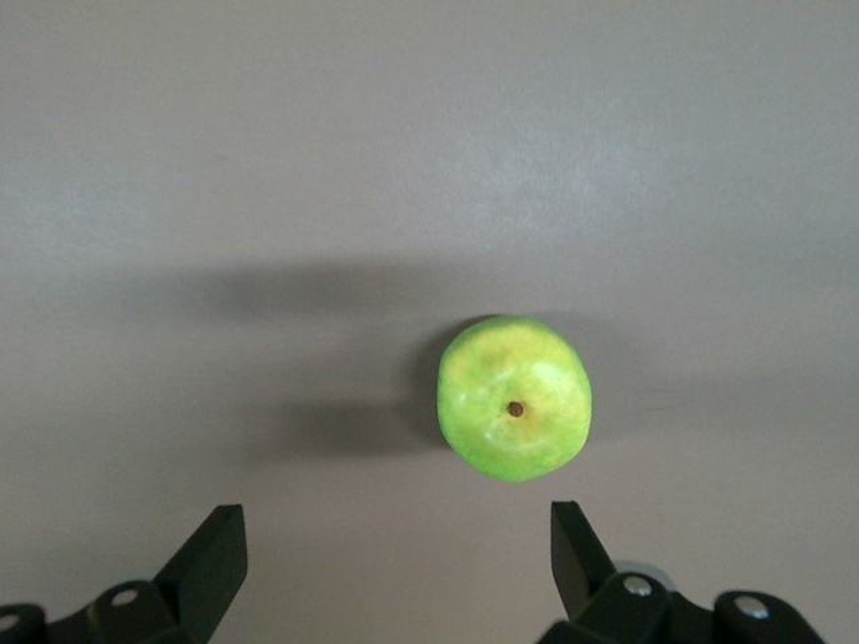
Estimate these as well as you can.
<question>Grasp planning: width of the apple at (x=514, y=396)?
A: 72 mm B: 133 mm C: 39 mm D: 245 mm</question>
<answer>A: 72 mm</answer>
